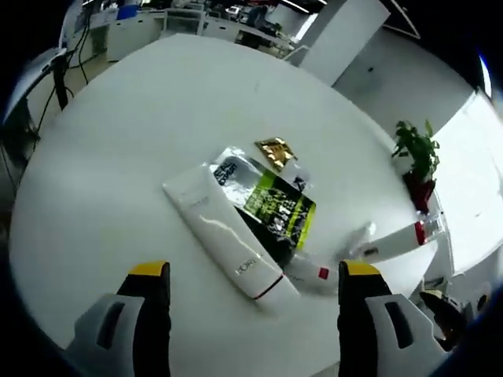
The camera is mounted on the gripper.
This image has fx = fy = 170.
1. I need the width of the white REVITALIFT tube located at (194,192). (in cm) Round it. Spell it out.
five centimetres
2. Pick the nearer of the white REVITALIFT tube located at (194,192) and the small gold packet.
the white REVITALIFT tube
